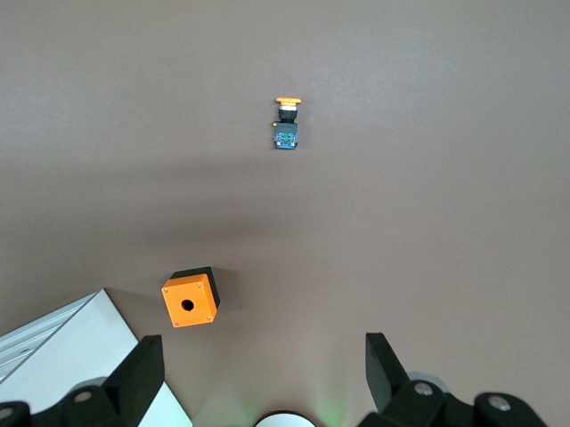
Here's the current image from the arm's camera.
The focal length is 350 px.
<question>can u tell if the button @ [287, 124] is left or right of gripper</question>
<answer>Right</answer>
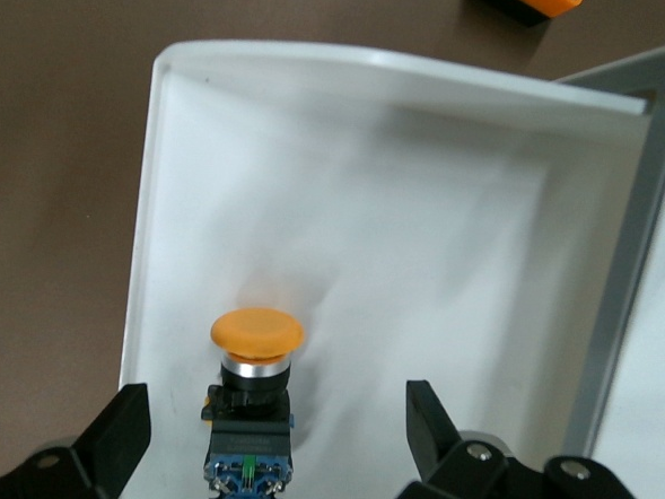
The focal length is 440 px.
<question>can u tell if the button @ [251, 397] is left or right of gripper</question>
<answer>Left</answer>
